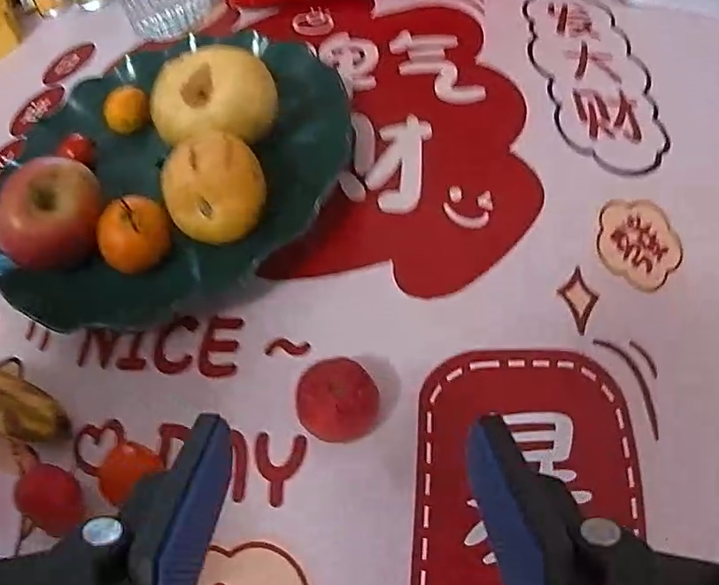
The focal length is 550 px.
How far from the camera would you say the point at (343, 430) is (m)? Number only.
0.206

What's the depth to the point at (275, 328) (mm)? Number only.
253

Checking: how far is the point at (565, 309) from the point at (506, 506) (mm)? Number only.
166

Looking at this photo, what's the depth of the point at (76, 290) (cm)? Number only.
26.6

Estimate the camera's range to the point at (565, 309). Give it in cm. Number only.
24.1

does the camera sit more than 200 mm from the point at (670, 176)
yep

